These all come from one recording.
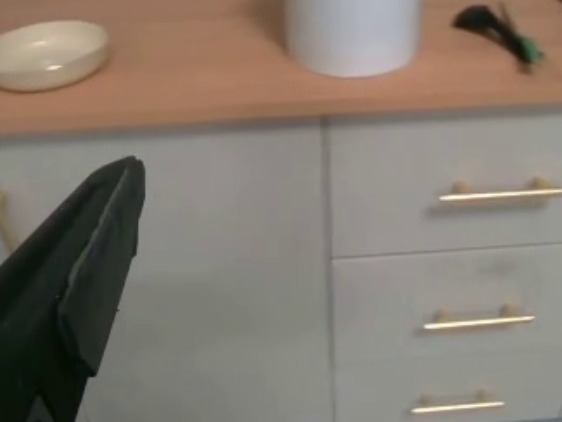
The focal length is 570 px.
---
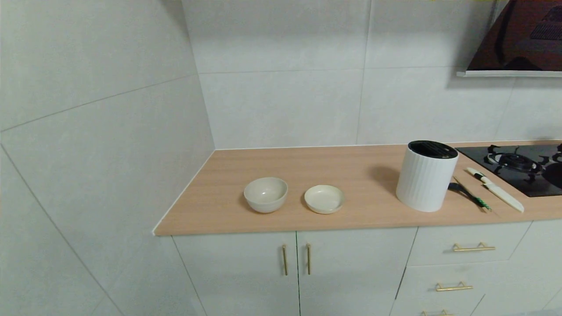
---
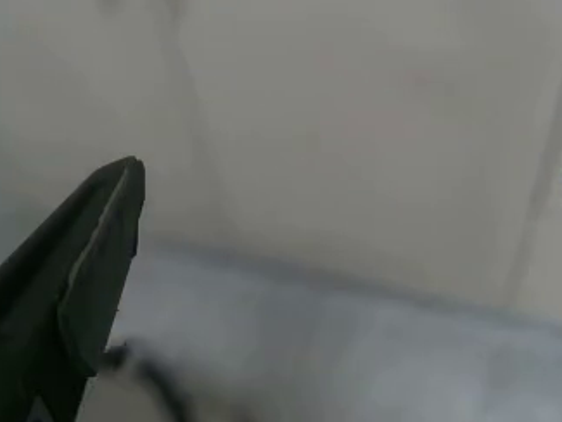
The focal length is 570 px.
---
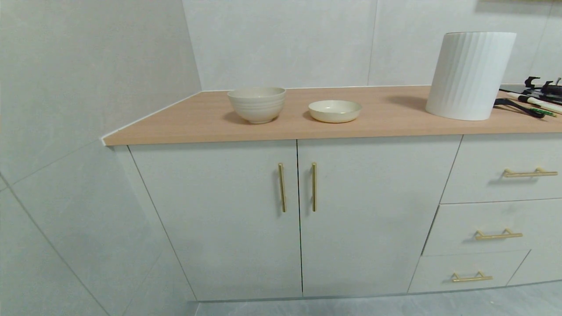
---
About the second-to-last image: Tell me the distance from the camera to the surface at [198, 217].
0.817 meters

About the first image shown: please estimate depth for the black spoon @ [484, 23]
0.597 meters

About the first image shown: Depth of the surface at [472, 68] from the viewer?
0.540 meters

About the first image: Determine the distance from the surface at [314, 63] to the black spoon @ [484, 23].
0.204 meters

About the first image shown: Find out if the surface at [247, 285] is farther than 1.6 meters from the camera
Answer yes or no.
No

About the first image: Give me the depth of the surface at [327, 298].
0.707 meters

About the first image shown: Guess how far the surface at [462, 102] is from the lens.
0.515 meters

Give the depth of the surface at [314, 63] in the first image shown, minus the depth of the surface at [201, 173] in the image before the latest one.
-0.178 meters

